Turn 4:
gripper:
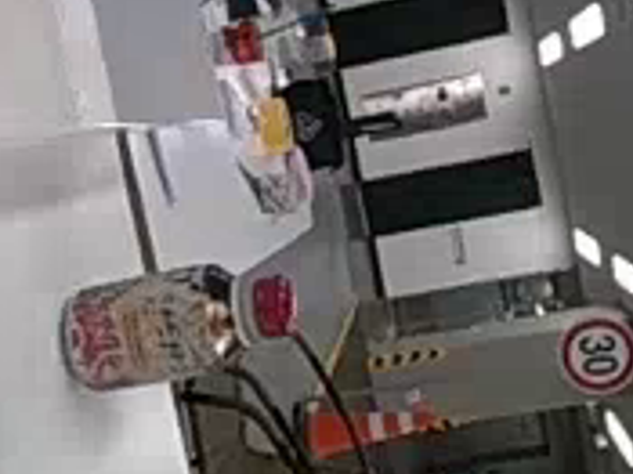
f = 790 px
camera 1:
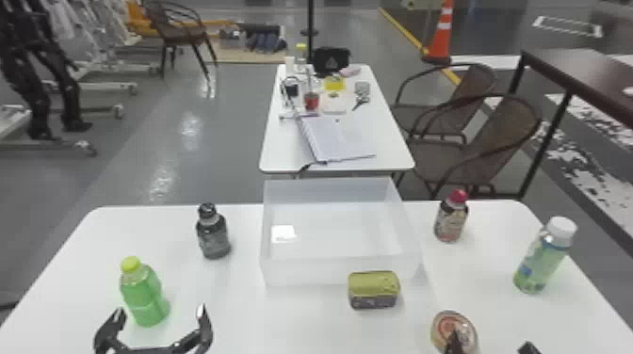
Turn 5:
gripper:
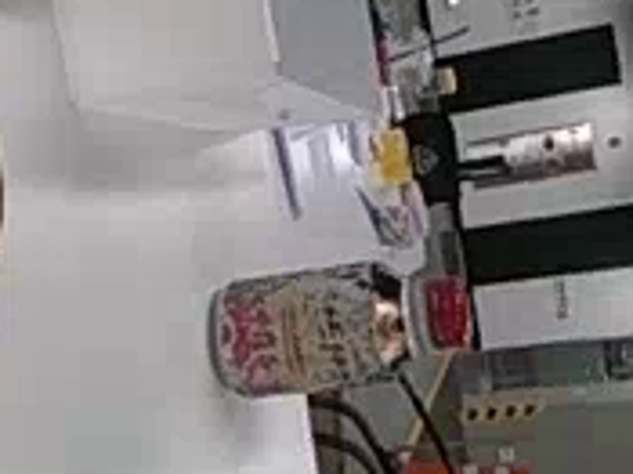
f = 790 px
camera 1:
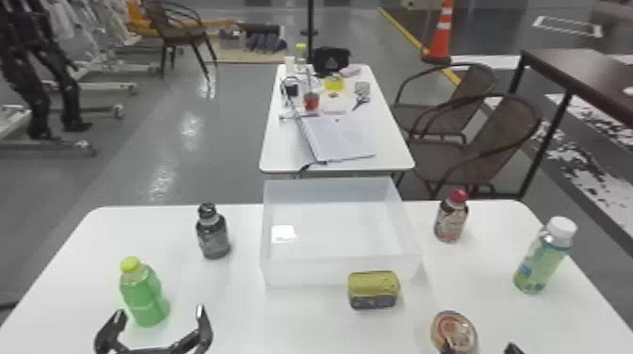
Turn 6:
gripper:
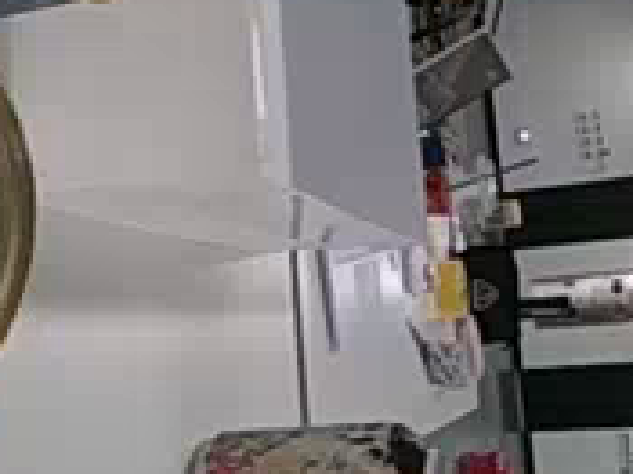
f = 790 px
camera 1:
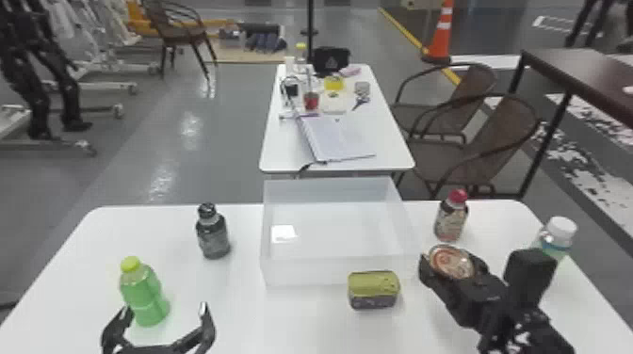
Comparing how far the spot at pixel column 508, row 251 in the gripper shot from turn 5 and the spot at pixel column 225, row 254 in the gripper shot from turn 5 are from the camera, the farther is the spot at pixel column 508, row 251 in the gripper shot from turn 5.
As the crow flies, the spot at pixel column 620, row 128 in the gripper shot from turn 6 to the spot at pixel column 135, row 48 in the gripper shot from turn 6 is 819cm.
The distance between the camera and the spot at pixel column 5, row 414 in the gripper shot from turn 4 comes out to 40cm.
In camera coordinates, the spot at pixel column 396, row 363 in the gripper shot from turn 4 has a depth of 540cm.
